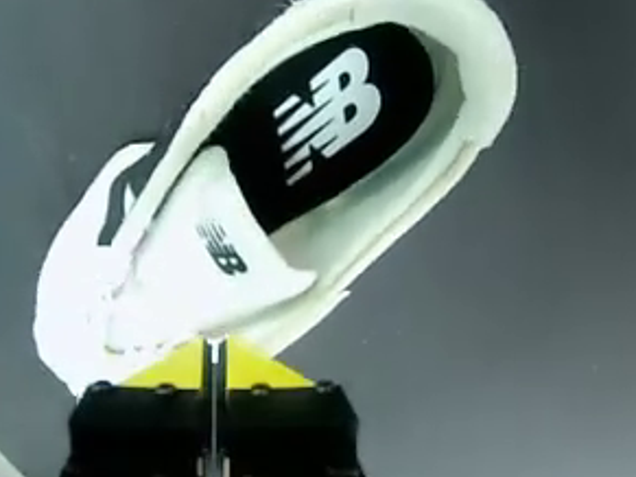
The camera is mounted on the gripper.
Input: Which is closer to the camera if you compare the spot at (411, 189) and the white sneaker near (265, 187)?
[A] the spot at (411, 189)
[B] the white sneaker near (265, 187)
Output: A
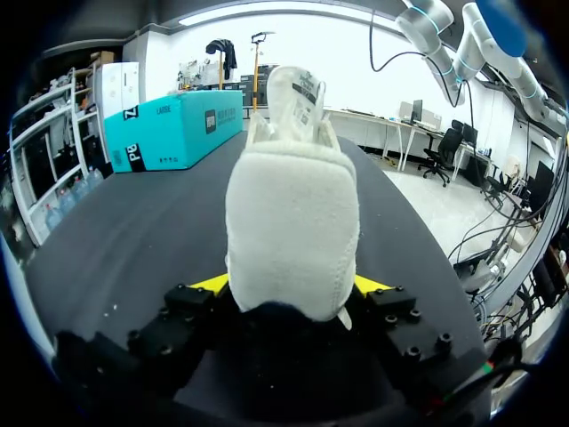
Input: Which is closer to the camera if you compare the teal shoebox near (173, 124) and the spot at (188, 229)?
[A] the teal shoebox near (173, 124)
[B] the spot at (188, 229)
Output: B
